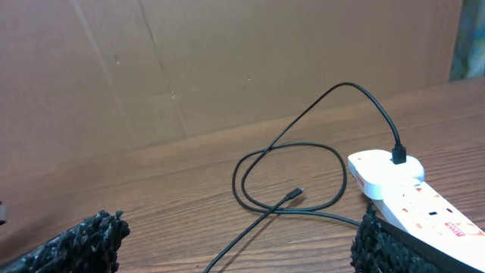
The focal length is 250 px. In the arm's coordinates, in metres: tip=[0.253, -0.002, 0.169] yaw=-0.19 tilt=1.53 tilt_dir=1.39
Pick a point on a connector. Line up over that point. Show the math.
Connector: at (399, 149)
Where the gripper would land: below the picture
Gap right in the picture ≈ 0.164 m
Gap up in the picture ≈ 0.175 m
Picture right, in the arm's axes = (cos(yaw), sin(yaw)) = (cos(-0.19), sin(-0.19)) = (0.982, -0.189)
Picture up, in the arm's axes = (-sin(yaw), cos(yaw)) = (0.189, 0.982)
Move = gap right * picture right + gap up * picture up = 0.164 * (0.982, -0.189) + 0.175 * (0.189, 0.982) = (0.194, 0.141) m
New position = tip + move = (0.253, -0.002) + (0.194, 0.141) = (0.447, 0.139) m
Length of the move = sqrt(0.194^2 + 0.141^2) = 0.240 m
Lined up already (within 0.02 m)? 0.240 >= 0.02, so no
